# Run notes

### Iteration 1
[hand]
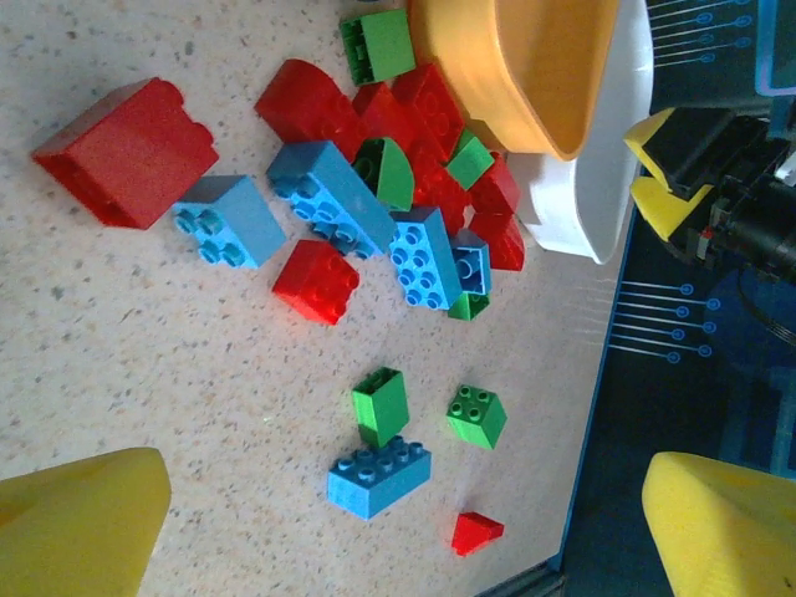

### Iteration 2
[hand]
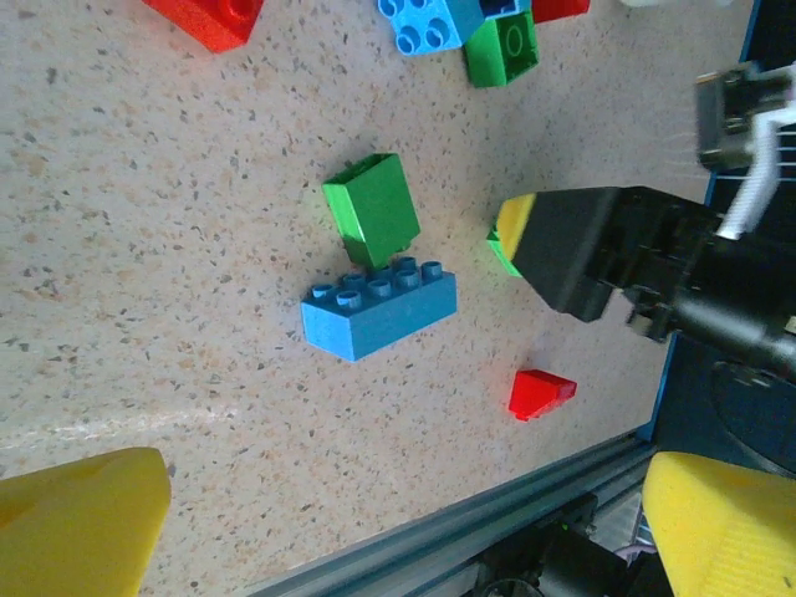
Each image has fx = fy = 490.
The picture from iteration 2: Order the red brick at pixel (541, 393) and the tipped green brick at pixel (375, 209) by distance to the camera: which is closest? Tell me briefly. The tipped green brick, it seems.
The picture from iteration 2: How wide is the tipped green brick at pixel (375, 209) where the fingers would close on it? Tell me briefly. Approximately 1.4 inches.
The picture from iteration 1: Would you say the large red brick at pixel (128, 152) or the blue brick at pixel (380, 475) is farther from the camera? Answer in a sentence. The blue brick, it's more distant.
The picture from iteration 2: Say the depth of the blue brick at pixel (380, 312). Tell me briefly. Estimated at 7.5 inches.
